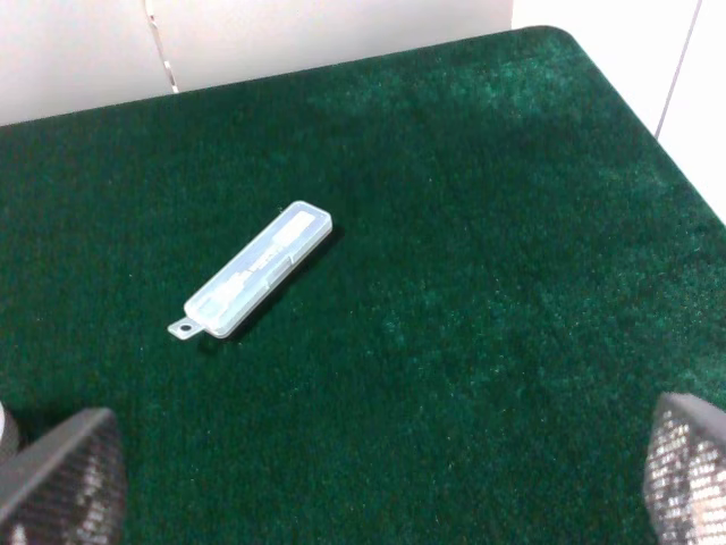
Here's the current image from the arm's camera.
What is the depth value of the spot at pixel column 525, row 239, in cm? 51.4 cm.
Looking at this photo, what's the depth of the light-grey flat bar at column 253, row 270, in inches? 19.1 in.
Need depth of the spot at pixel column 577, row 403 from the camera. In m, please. 0.423 m.
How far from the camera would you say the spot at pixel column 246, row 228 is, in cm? 53.6 cm.
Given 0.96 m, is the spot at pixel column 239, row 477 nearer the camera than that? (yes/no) Yes.
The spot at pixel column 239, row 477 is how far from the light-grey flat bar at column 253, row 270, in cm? 14.6 cm.
